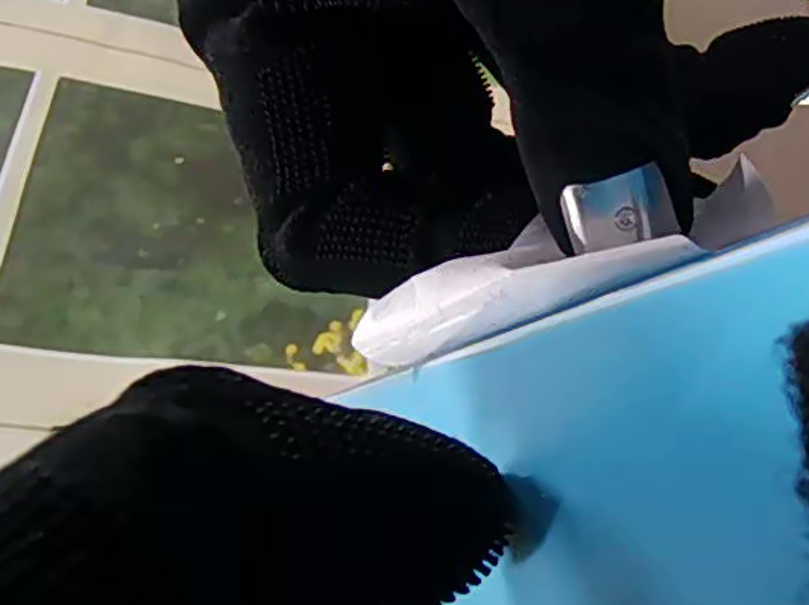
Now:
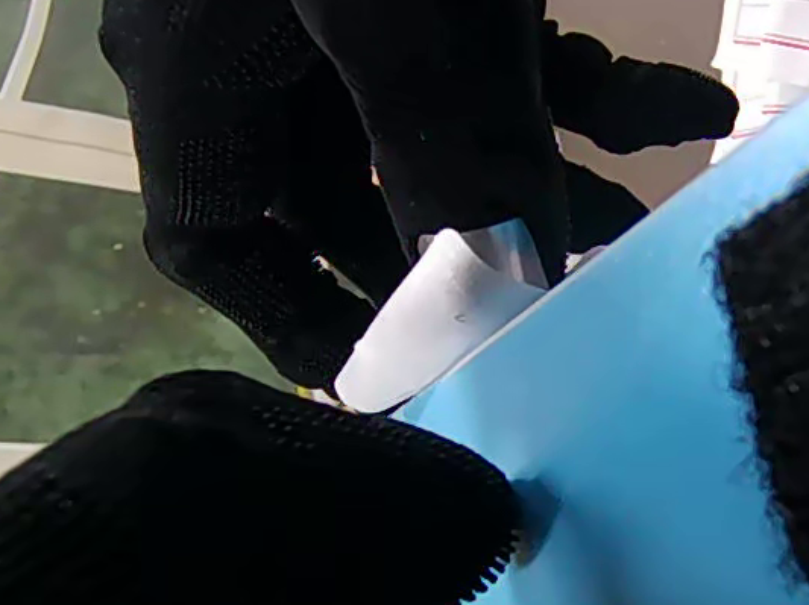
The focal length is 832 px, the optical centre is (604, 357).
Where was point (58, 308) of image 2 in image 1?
[119, 220]
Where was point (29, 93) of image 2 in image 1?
out of view
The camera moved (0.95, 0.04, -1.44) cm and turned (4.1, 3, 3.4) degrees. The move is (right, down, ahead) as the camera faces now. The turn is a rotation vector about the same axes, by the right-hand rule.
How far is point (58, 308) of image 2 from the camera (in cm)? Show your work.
Match in image 1: (119, 220)
Lens distortion: small
Corrected for the turn = (119, 220) rotated by (-4.1, -3, -3.4) degrees = (57, 308)
Parallax in x = 57 - 58 = -1 px, too small to triangulate
Depth ≈ 49.8 cm
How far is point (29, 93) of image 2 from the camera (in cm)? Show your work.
Match in image 1: out of view, so can't triangulate
Depth ≈ 59.2 cm
